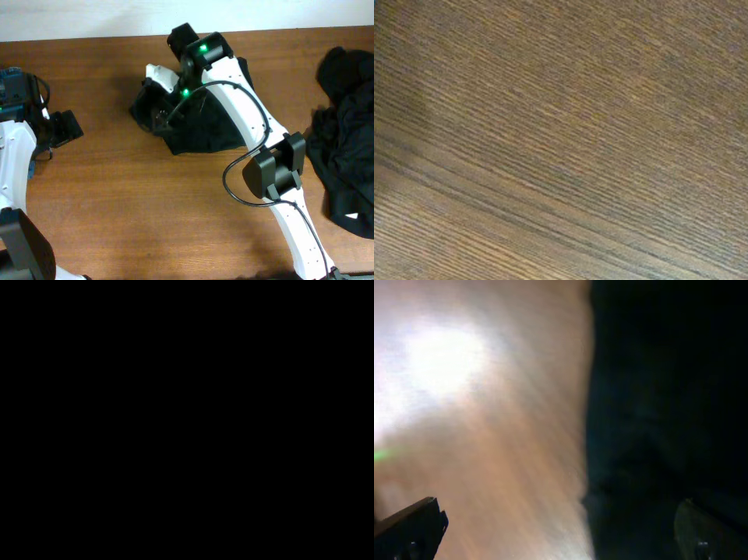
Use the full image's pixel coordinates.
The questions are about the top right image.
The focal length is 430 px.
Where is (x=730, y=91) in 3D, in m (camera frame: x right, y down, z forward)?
(0.081, -0.023, 0.210)

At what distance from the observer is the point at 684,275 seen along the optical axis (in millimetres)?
217

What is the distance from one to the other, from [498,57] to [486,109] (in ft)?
0.082

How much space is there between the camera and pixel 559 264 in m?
0.212

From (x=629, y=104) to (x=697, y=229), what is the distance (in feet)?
0.237

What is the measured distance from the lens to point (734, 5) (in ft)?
0.677

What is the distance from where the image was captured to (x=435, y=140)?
0.202 metres

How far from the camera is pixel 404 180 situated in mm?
203

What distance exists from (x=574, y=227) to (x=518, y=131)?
0.181 feet

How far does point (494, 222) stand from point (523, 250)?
20 mm

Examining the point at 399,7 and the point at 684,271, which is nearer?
the point at 399,7

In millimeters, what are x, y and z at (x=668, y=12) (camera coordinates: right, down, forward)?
(50, -59, 205)

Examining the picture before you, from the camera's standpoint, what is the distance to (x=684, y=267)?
0.709 feet

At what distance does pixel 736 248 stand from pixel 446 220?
147 mm

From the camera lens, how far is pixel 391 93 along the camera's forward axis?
0.653 feet

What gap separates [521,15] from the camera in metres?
0.200

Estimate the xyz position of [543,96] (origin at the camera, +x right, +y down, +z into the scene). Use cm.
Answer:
(-0.9, -2.0, 20.4)

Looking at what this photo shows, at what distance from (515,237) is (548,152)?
0.046 m

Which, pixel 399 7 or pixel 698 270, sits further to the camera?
pixel 698 270

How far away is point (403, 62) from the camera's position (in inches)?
7.81
